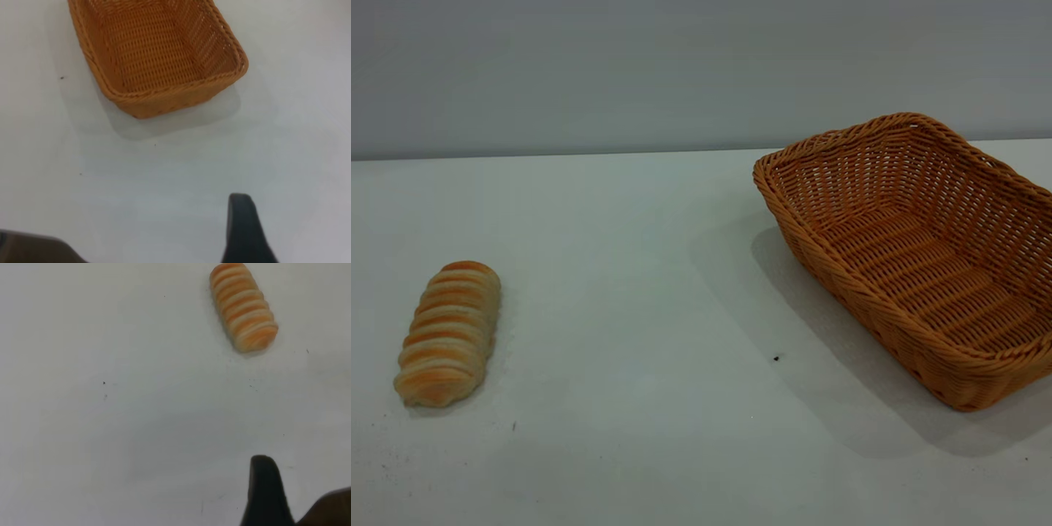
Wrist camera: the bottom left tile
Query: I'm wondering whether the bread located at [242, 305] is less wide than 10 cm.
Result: Yes
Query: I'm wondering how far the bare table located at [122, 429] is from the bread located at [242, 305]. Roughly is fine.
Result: About 22 cm.
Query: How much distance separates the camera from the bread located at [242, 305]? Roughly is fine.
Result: Around 49 cm.
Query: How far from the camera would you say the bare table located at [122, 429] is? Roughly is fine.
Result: Estimated at 46 cm.
